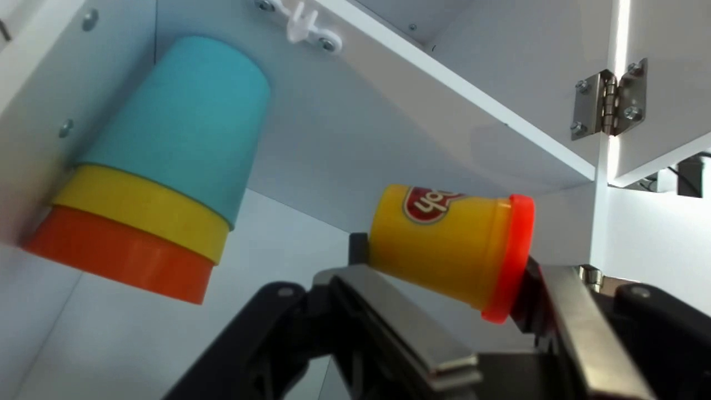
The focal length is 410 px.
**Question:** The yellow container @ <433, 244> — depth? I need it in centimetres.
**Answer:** ~14.5 cm.

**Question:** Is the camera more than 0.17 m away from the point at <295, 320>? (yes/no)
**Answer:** No.

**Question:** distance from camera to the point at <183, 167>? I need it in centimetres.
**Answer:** ~17.5 cm.

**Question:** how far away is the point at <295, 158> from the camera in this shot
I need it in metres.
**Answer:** ~0.307 m.

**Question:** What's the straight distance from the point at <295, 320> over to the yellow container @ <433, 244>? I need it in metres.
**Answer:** ~0.060 m.

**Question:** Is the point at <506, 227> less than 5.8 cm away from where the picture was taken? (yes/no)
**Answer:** No.

